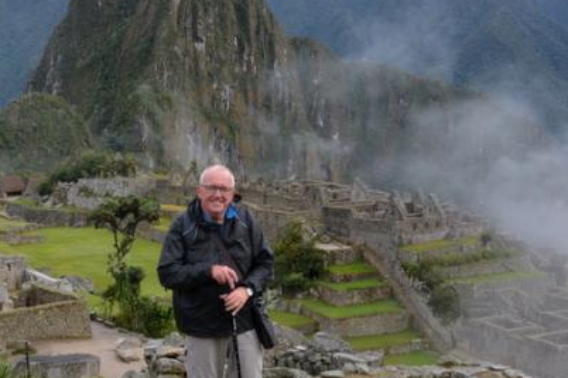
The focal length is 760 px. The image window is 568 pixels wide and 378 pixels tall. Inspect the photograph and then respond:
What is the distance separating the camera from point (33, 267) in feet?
110

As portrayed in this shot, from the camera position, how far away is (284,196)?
55.7 meters

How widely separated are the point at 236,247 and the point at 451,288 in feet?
106

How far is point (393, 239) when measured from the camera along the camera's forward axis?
3970 cm

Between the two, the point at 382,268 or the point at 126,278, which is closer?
the point at 126,278

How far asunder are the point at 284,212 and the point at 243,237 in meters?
44.2

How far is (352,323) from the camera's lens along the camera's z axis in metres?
33.6

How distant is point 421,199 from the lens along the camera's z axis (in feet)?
173

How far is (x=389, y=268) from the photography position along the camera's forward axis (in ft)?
128

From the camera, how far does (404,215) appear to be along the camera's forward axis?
42.5 meters

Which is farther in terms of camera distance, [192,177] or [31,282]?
[192,177]

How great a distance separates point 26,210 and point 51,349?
45.1 metres

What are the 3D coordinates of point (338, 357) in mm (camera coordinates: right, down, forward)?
(689, 2157, 9676)

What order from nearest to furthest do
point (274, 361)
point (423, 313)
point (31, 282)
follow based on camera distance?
point (274, 361), point (31, 282), point (423, 313)

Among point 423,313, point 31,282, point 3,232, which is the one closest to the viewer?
point 31,282

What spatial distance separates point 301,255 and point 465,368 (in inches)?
1123

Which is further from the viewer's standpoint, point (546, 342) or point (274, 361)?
point (546, 342)

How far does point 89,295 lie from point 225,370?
24.8m

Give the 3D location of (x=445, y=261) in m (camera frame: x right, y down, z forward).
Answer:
(8.09, 3.69, 38.85)

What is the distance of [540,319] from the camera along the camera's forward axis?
32601mm

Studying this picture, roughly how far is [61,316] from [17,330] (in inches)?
42.2

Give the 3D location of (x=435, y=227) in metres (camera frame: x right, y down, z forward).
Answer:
(8.45, 2.21, 43.28)

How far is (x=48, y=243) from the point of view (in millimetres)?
44240
